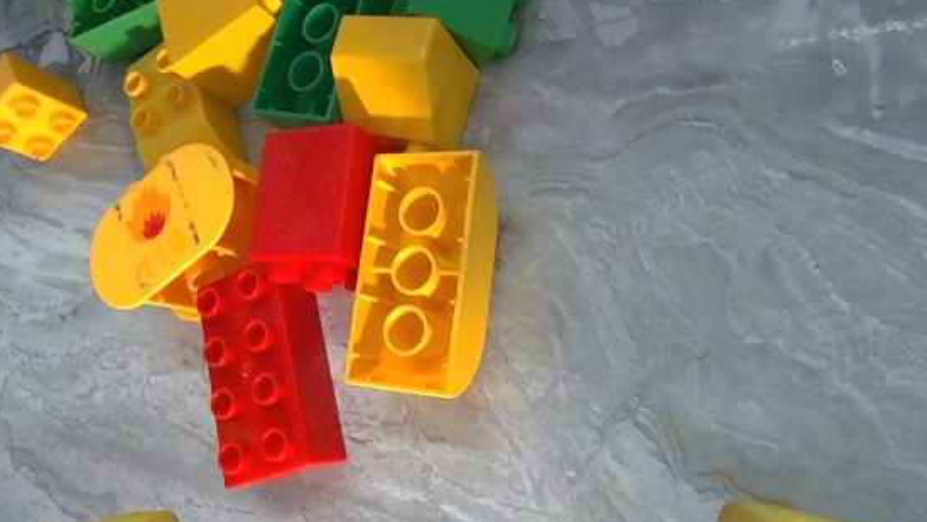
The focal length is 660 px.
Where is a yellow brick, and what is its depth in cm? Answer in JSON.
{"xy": [26, 110], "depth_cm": 26.3}
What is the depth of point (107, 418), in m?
0.245
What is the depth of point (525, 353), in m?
0.181
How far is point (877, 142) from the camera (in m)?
0.153
